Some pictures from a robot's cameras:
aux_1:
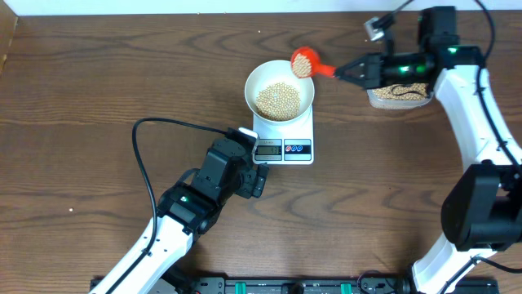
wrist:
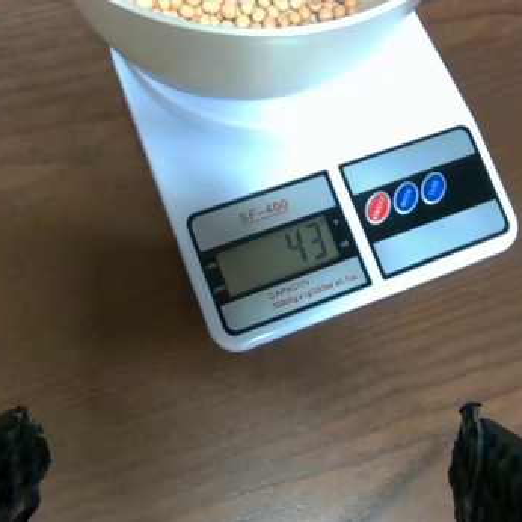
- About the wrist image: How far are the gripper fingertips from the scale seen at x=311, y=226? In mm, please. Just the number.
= 137
